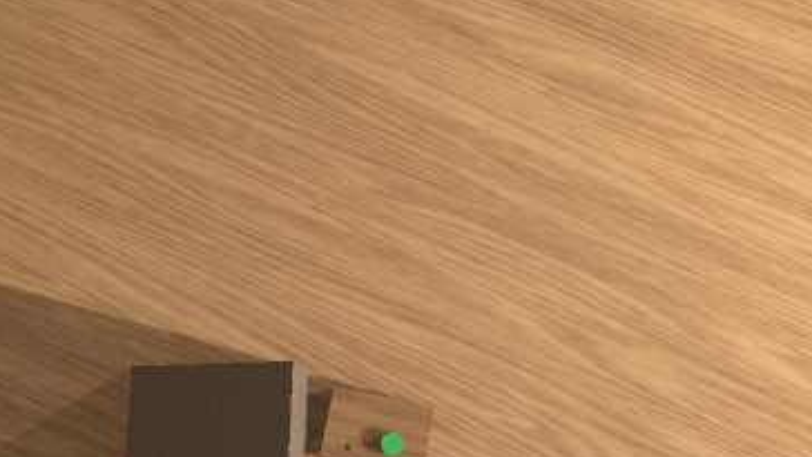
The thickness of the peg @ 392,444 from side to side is 1.5 cm.
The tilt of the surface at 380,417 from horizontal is 0 degrees.
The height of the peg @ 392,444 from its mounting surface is 0.8 cm.
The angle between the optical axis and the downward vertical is 10 degrees.
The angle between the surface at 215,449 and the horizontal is 52 degrees.
